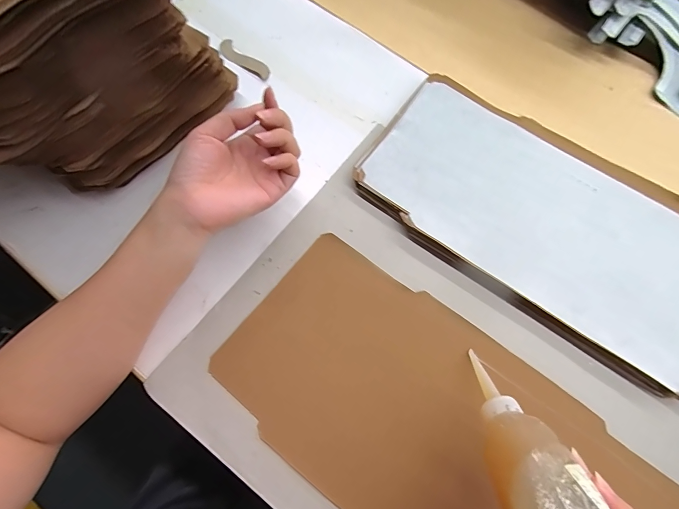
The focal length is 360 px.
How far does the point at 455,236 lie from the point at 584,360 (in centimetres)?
16.6

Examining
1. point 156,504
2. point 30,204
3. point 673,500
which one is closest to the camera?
point 673,500

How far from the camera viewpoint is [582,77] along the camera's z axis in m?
0.442

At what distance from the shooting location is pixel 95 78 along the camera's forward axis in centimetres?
27.9

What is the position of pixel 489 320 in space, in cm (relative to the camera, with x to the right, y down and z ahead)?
(14.2, 6.2, 33.7)

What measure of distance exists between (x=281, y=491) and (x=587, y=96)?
541 mm

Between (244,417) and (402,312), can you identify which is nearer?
(244,417)

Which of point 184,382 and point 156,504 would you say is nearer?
point 184,382

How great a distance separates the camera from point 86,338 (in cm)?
26.9

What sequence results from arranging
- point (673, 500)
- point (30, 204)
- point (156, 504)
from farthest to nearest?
point (156, 504) > point (30, 204) > point (673, 500)

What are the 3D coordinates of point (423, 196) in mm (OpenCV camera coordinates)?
(87, -60, 368)

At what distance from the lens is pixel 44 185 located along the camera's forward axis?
1.146 feet

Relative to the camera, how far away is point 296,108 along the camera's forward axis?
0.419 m

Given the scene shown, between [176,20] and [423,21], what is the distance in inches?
12.56

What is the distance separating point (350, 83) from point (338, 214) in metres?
0.177

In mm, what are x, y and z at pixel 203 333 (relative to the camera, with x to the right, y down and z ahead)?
(-126, 74, 330)

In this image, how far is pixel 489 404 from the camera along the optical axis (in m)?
0.278

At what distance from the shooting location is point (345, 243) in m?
0.368

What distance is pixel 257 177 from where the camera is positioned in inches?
12.57

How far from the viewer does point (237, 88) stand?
1.319 feet

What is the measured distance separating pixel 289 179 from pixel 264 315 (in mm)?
132

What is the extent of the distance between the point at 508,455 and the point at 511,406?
0.140 feet

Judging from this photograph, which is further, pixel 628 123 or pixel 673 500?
pixel 628 123
